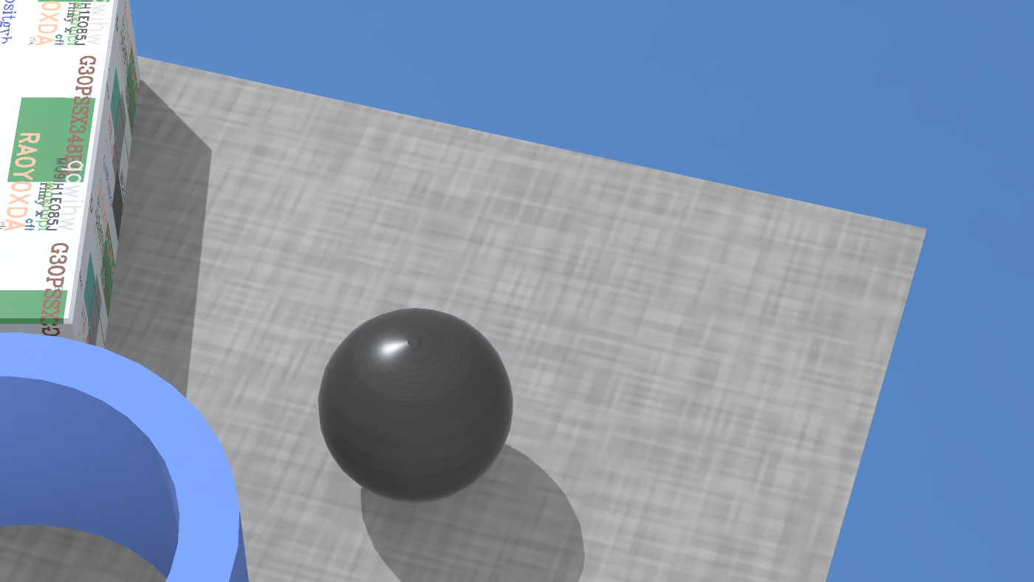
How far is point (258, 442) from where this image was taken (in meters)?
0.592

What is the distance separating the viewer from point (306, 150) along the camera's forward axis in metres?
0.649

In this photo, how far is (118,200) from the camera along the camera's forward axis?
62.9 cm

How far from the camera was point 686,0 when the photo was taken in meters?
1.649

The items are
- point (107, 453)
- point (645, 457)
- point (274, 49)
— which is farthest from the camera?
point (274, 49)

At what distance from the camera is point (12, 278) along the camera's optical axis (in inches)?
22.53

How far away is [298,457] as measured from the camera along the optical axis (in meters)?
0.589

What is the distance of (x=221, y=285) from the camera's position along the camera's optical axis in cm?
62.1

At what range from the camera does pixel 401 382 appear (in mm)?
554

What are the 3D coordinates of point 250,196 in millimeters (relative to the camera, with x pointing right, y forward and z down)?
(-61, 639, -21)

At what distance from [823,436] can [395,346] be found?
0.098 metres

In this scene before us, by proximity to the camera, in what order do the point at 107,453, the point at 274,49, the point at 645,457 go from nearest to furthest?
the point at 107,453
the point at 645,457
the point at 274,49

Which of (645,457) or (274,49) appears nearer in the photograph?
(645,457)

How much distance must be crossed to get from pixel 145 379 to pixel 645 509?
0.359 feet

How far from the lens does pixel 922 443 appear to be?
4.688 ft

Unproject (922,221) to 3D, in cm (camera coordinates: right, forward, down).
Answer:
(22.2, 153.1, -3.8)

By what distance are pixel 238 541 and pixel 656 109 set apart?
3.575 ft

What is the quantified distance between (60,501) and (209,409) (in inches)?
1.67

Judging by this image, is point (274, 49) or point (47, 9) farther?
point (274, 49)

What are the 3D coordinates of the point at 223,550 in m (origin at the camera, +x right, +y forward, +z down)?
(-0.054, 0.514, 0.048)

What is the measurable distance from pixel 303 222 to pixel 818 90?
99.5 centimetres

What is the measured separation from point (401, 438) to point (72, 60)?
0.409ft

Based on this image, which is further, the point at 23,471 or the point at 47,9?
the point at 47,9
